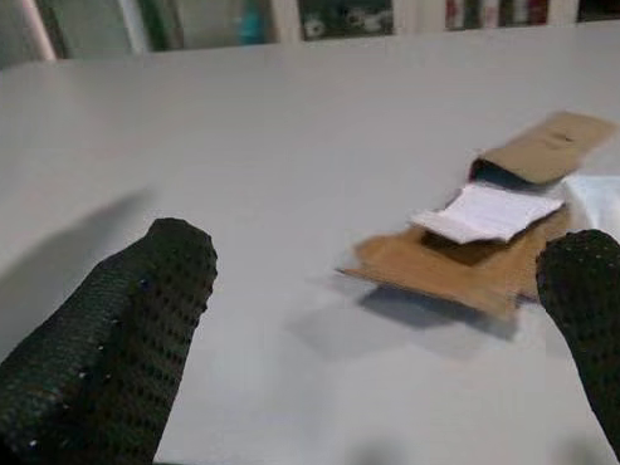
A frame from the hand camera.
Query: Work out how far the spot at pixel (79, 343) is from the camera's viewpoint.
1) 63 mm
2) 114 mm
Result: 1
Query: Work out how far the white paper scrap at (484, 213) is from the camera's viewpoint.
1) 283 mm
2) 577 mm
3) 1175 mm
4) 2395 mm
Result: 1
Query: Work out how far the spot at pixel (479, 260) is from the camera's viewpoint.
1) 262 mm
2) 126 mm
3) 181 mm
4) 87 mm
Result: 1
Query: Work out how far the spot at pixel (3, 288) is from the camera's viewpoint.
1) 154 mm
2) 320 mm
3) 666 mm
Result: 2
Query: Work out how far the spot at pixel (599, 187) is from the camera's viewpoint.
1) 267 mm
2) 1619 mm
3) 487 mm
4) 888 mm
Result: 1
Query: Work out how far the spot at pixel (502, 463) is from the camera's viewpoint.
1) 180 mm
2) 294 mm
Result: 1
